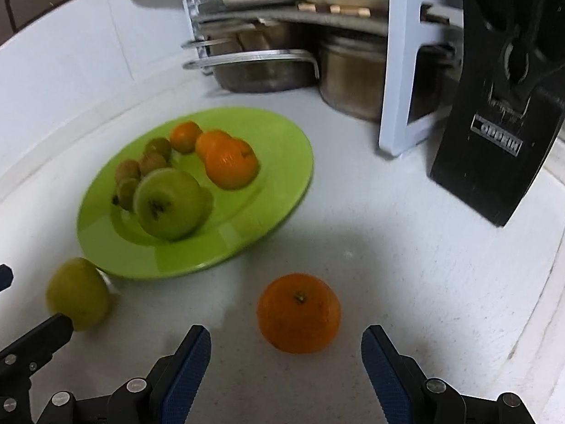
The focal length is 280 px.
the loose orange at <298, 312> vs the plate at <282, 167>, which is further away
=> The plate
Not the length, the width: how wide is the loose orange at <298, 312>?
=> 4.3 cm
